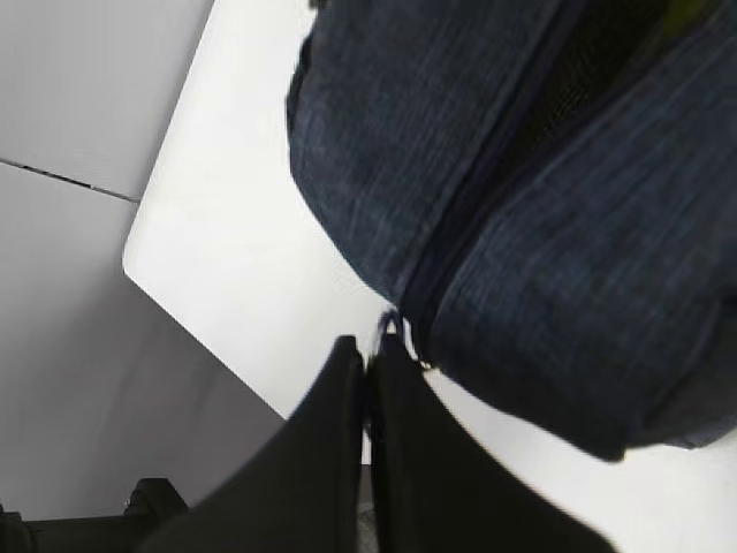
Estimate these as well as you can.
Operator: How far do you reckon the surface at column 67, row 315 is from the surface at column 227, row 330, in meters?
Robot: approximately 0.271 m
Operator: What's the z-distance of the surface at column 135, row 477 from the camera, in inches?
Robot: approximately 29.6 in
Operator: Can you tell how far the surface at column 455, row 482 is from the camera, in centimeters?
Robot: approximately 6.9 cm
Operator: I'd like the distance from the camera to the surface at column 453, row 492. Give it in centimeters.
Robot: approximately 6.6 cm
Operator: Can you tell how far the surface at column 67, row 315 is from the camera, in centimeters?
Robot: approximately 65.2 cm
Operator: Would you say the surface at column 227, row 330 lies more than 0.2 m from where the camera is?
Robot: yes
